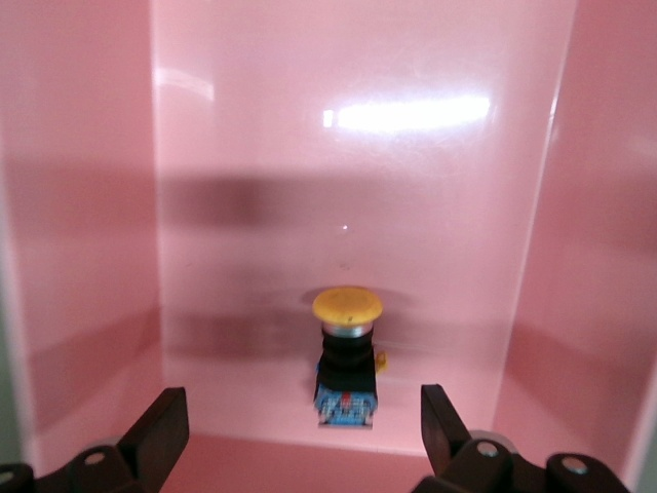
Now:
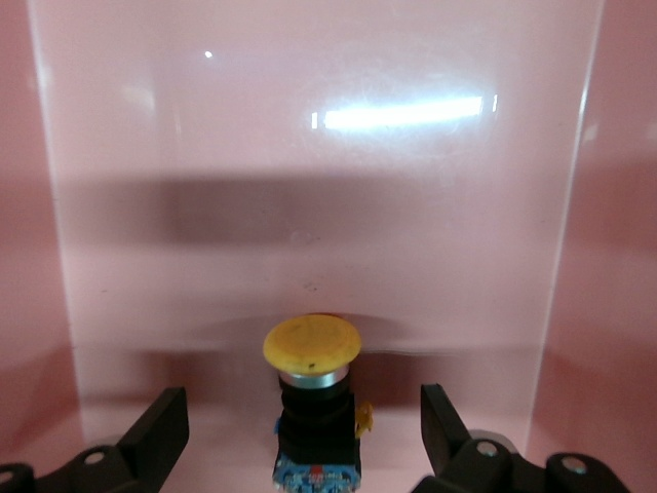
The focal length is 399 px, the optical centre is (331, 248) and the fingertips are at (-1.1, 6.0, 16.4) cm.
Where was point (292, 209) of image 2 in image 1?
[333, 203]
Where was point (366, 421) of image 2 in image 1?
[383, 365]
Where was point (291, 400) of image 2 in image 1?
[329, 344]
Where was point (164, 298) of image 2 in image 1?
[234, 271]
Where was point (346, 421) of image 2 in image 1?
[368, 364]
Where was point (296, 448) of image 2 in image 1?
[331, 381]
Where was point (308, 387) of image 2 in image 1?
[343, 336]
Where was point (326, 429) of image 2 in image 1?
[354, 368]
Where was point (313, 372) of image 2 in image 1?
[350, 324]
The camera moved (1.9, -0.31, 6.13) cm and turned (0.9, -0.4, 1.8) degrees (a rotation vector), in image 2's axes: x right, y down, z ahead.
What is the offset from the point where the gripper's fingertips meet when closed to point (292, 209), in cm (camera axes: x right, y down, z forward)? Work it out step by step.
Same point in image 1: (333, 203)
Lens distortion: small
Without the rotation = (333, 203) rotated by (-0.9, 0.4, -1.8) degrees = (334, 209)
Parallax in x = 334 - 292 = 42 px
Pixels from centre = 334 - 331 = 3 px
Depth = (focal length * move right - pixels from centre * move ahead) / parallax = (399 * 1.9 - 3 * 6.13) / 42 = (758.1 - 18.39) / 42 = 739.71 / 42 = 17.6 cm
Right of the camera = (x - centre x) * depth / focal length = (292 - 331) * 17.6 / 399 = -1.7 cm
Down from the camera = (y - centre y) * depth / focal length = (209 - 248) * 17.6 / 399 = -1.7 cm
Offset = (right, down, depth) - fingertips = (-1.7, -1.7, 17.6) - (-1.1, 6.0, 16.4) = (-0.6, -7.7, 1.2) cm
Between the fingers? no
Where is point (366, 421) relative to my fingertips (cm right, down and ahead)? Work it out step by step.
Same point in image 1: (383, 365)
Lens distortion: small
Without the rotation = (383, 365) rotated by (-0.9, 0.4, -1.8) degrees = (390, 370)
Parallax in y = 370 - 421 = -51 px
Pixels from centre = 370 - 248 = 122 px
Depth = (focal length * move down - pixels from centre * move ahead) / parallax = (399 * (-0.31) - 122 * 6.13) / (-51) = (-123.69 - 747.86) / (-51) = -871.55 / (-51) = 17.1 cm
Right of the camera = (x - centre x) * depth / focal length = (366 - 331) * 17.1 / 399 = 1.5 cm
Down from the camera = (y - centre y) * depth / focal length = (421 - 248) * 17.1 / 399 = 7.4 cm
Offset = (right, down, depth) - fingertips = (1.5, 7.4, 17.1) - (-1.1, 6.0, 16.4) = (2.6, 1.4, 0.7) cm
Between the fingers? maybe
